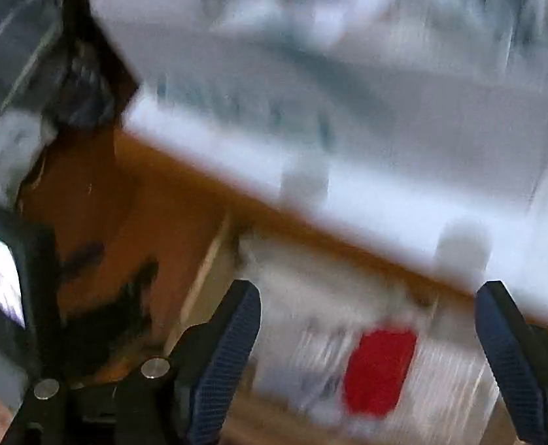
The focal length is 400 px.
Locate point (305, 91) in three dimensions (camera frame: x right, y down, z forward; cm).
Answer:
(1.4, -6.5, 19.3)

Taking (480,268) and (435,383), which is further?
(435,383)

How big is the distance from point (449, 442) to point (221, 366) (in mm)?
371

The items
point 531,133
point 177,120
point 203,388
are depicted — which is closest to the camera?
point 203,388

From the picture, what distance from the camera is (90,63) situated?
3.080 ft

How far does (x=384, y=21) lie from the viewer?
203 mm

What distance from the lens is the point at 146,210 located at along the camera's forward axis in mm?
882

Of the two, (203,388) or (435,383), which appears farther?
(435,383)

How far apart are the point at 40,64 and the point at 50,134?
11.57 inches

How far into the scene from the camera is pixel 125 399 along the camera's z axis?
0.248 ft

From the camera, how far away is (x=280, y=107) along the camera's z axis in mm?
223

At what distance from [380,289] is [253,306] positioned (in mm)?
301

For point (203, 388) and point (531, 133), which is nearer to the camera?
point (203, 388)

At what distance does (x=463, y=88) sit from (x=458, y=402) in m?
0.346

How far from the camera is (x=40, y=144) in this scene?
0.986m

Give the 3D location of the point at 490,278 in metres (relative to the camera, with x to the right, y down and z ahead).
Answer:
(0.114, 0.033, 0.193)

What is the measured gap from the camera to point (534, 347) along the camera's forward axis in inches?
2.87

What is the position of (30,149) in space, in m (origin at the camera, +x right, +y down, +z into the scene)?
(-0.692, -0.176, 0.965)

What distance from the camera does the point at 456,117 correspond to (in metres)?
0.156

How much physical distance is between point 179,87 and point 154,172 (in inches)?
2.69

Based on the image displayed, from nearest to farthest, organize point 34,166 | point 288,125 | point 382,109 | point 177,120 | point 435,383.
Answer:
point 382,109, point 288,125, point 177,120, point 435,383, point 34,166

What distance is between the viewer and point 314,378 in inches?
16.03

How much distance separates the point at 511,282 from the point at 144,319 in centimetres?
25.0
